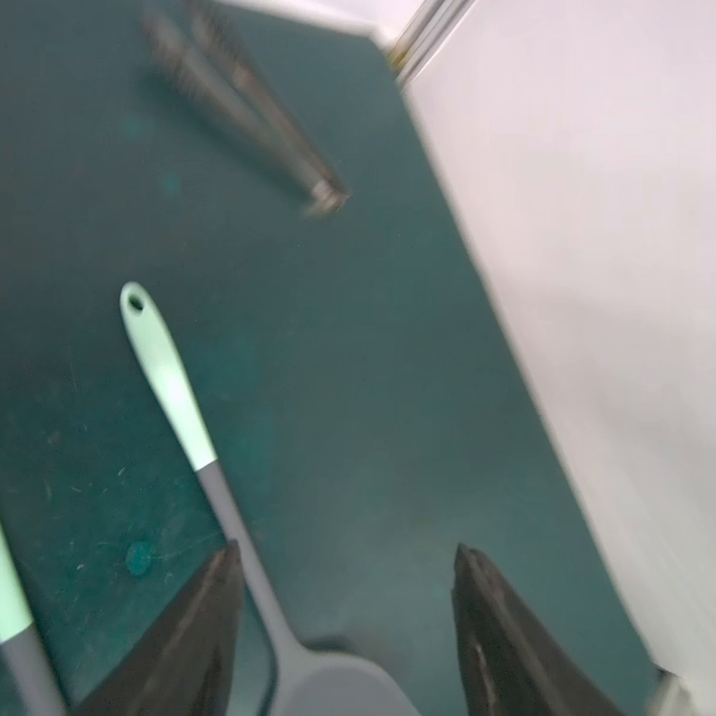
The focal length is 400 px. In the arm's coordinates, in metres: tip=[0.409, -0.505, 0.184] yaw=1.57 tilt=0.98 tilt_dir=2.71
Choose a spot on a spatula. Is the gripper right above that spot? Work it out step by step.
Spatula: pixel (326, 682)
Going straight down, the gripper lands at: (195, 544)
Offset right in the picture ≈ 0.080 m
Offset up in the picture ≈ -0.069 m
Picture right, in the arm's axes = (cos(yaw), sin(yaw)) = (cos(1.57), sin(1.57)) = (0.001, 1.000)
Picture up, in the arm's axes = (-sin(yaw), cos(yaw)) = (-1.000, 0.001)
Move = offset right * picture right + offset up * picture up = 0.080 * (0.001, 1.000) + (-0.069) * (-1.000, 0.001) = (0.069, 0.080) m
Goal = tip + move = (0.409, -0.505) + (0.069, 0.080) = (0.478, -0.425) m
Distance to move = sqrt(0.069^2 + 0.080^2) = 0.106 m
Lined up (within 0.02 m)? 0.106 >= 0.02, so no
